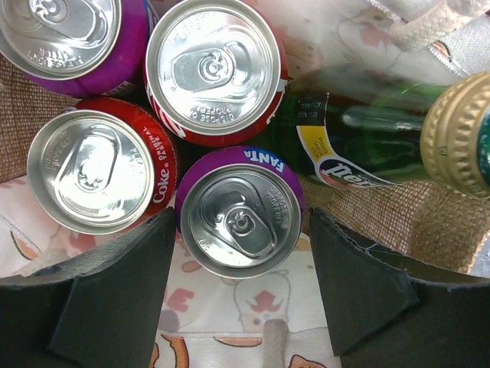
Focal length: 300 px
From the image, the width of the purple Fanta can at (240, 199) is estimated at 5.6 centimeters.
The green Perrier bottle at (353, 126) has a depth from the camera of 10.3 centimeters.
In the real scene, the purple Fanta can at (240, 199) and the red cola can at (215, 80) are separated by 5.0 centimeters, point to point.
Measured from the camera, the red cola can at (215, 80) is 11.9 centimeters away.
